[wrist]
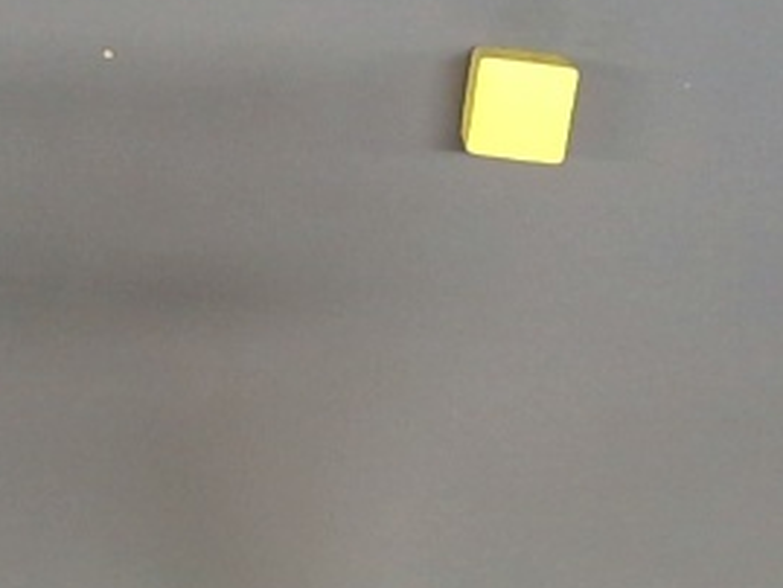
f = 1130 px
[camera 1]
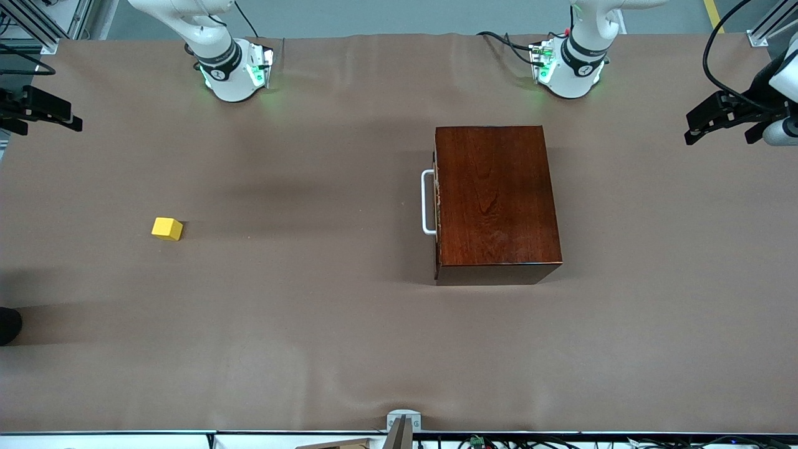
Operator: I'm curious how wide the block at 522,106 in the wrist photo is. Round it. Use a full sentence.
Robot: Edge to edge, the block at 522,106 in the wrist photo spans 0.06m.
